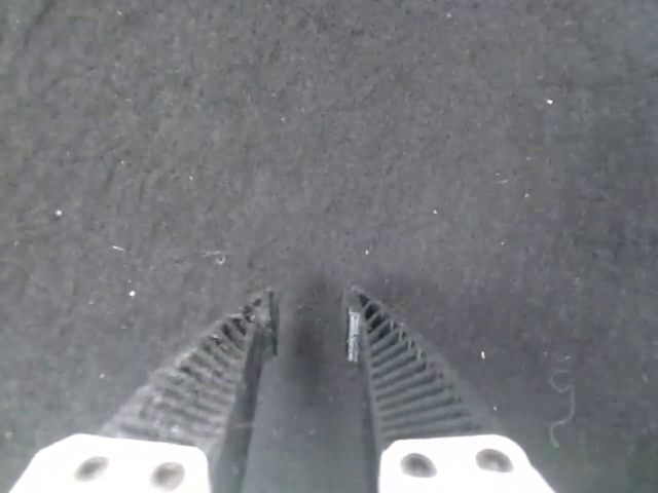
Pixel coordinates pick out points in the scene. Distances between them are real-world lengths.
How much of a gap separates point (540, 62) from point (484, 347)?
89 mm

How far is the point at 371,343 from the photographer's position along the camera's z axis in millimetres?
107

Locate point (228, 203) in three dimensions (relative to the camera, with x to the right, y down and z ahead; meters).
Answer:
(-0.028, -0.011, 0.137)

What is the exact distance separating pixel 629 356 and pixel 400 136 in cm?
9.6

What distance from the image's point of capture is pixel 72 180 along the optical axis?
0.135 meters

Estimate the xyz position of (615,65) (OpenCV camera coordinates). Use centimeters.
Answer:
(9.1, -5.5, 14.6)

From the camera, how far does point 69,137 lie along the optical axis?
136 mm

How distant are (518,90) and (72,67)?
0.439 feet

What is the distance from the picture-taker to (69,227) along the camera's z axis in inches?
5.30

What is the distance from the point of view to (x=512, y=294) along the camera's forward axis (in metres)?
0.140

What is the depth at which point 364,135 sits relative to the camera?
5.53 inches

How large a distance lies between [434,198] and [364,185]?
0.021 meters

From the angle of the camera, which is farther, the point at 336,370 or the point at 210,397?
the point at 336,370

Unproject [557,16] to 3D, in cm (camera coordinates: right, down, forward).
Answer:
(7.3, -7.0, 14.6)

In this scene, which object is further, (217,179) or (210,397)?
(217,179)

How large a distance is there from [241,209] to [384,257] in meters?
0.045

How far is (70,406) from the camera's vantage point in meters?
0.132

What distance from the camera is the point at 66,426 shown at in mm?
131

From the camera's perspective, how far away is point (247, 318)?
11.3 cm

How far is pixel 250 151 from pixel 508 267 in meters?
0.084
